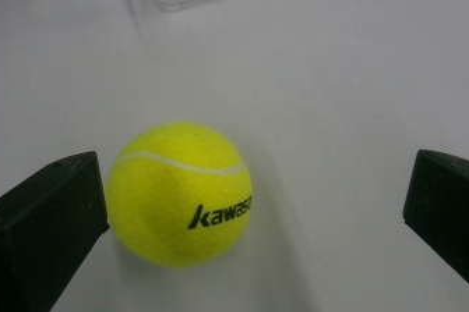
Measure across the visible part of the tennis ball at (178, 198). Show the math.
Actual size ~ 6.0 cm
Edge pixels: (178, 123), (178, 266)
Size in pixels = 266 - 123 = 143 px
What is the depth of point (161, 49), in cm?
22.3
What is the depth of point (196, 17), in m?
0.24
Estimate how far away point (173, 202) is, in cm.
11.3
